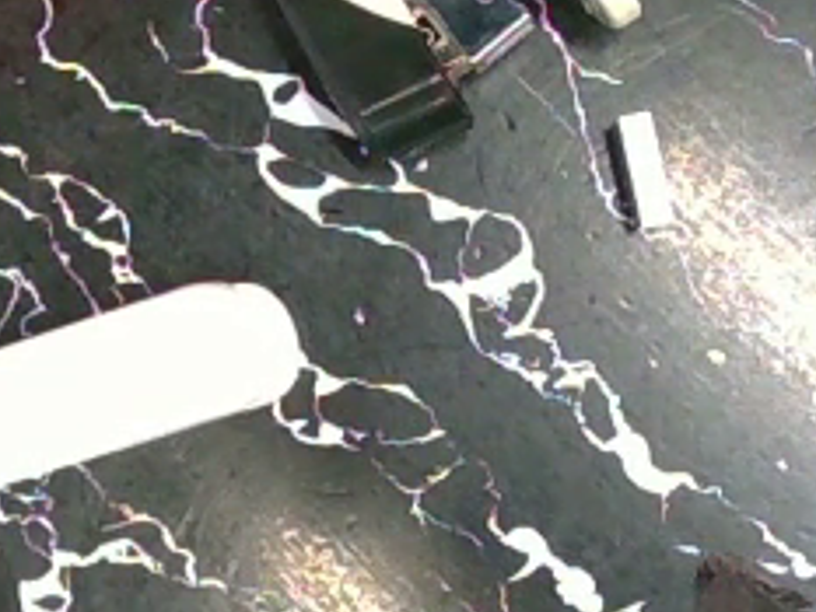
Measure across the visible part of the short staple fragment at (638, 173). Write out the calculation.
True size ≈ 2.6 cm
Endpoints: (627, 118), (649, 227)
Apparent size = sqrt((649 - 627)^2 + (227 - 118)^2) = 111 px
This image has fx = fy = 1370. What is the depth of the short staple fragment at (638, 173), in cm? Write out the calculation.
Depth = focal length * true size / apparent size = 1370 * 2.6 / 111 = 32.1 cm
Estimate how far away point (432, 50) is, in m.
0.302
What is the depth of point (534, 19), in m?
0.325
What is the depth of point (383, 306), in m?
0.331
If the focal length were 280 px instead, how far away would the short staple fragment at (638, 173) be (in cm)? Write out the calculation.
Depth = focal length * true size / apparent size = 280 * 2.6 / 111 = 6.6 cm
